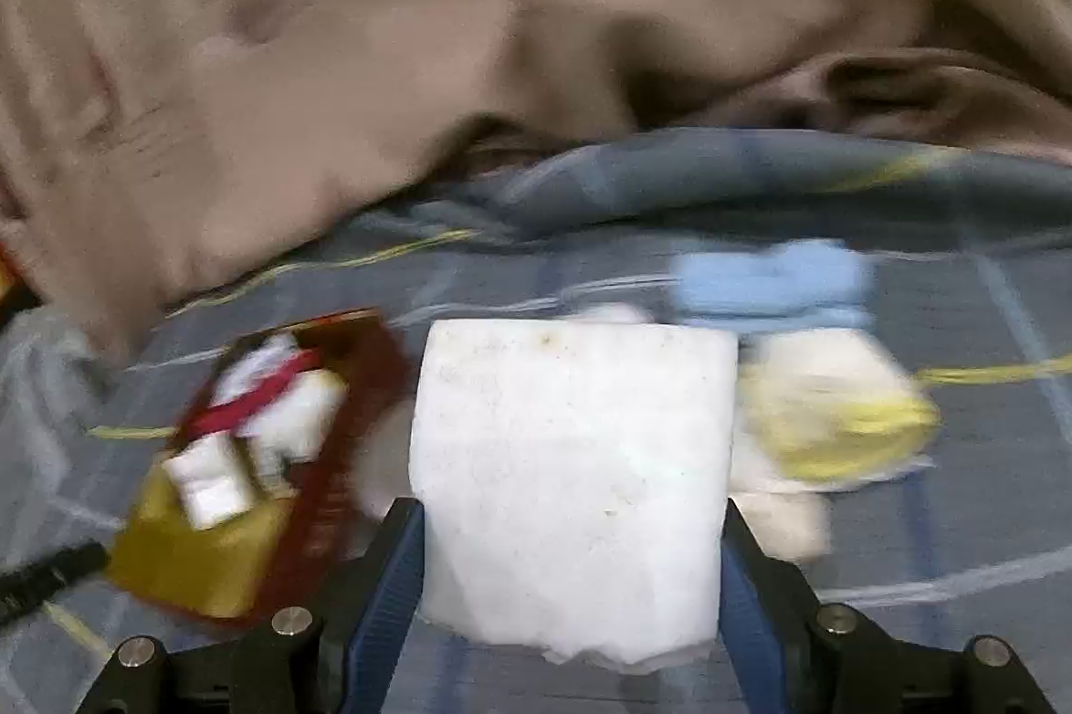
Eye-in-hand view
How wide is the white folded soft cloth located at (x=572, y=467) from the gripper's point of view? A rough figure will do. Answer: roughly 7 cm
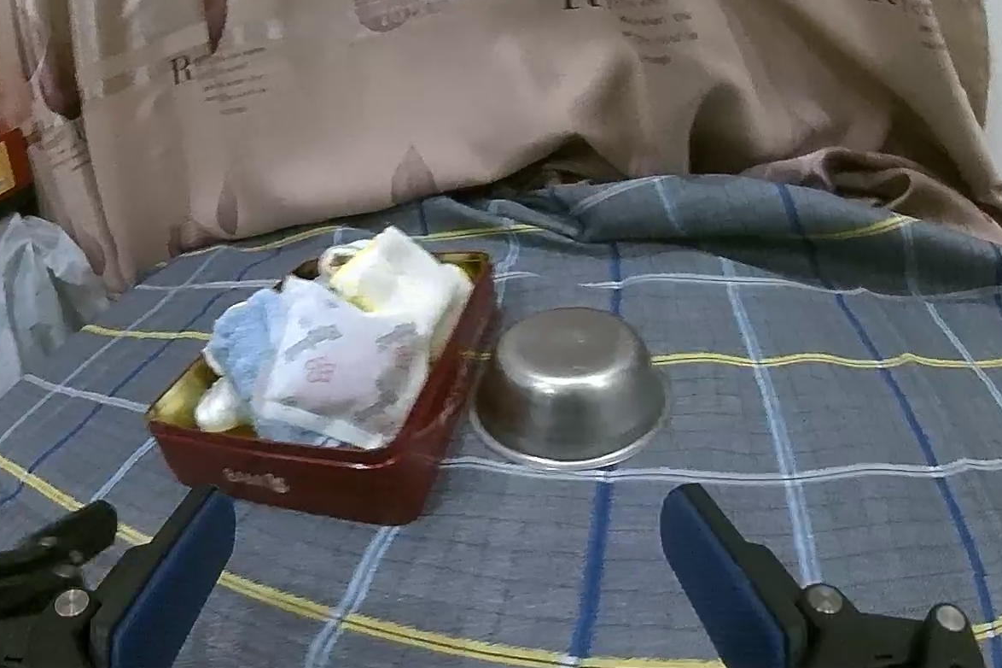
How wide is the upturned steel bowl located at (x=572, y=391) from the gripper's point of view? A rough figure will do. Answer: roughly 11 cm
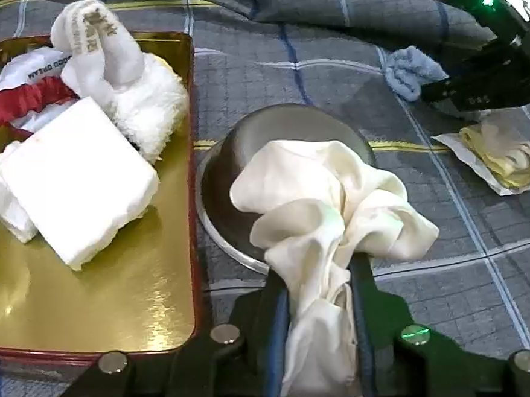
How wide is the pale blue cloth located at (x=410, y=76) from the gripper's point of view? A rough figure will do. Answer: roughly 5 cm
